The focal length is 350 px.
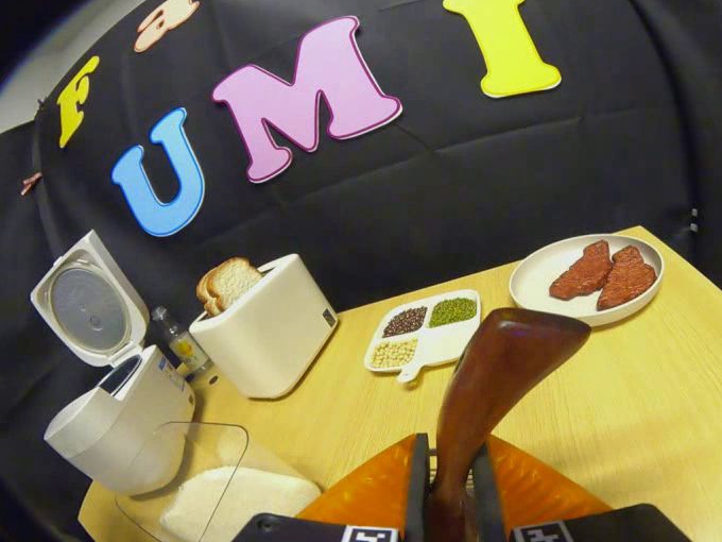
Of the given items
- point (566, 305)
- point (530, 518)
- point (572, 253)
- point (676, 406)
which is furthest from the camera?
point (572, 253)

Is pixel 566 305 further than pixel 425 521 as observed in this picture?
Yes

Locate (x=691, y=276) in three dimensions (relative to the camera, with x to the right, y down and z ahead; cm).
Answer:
(35.6, 0.3, 24.1)

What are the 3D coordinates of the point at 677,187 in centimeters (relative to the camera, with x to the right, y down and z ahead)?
(63.5, -21.5, 45.5)

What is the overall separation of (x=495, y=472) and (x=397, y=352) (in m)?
0.331

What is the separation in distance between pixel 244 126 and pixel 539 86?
604 millimetres

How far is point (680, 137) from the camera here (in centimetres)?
41.1

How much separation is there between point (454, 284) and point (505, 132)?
33.0 cm

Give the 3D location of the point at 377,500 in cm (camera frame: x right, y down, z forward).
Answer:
(0.0, 8.0, 8.4)

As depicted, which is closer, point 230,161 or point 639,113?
point 639,113

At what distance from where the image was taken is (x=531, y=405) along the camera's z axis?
0.239 meters

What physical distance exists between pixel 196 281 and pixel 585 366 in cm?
91.4

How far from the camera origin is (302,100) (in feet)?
1.985

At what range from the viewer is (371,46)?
0.526 meters

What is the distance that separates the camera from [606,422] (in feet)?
0.582

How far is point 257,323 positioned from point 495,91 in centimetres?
58.7

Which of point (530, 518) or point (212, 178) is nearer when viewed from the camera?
point (530, 518)

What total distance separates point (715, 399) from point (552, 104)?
59.2 cm

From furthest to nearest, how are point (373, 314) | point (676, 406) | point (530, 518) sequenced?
1. point (373, 314)
2. point (676, 406)
3. point (530, 518)

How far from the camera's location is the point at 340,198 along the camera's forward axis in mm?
674

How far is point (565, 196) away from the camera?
0.545 metres

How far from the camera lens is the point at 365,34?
516 millimetres

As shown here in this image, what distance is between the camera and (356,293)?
758 millimetres
